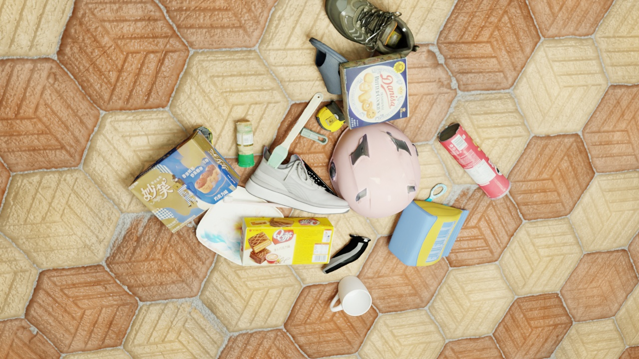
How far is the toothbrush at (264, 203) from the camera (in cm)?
115.4
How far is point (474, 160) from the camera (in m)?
1.171
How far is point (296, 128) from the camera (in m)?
1.097
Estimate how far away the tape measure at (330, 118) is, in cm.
112.4
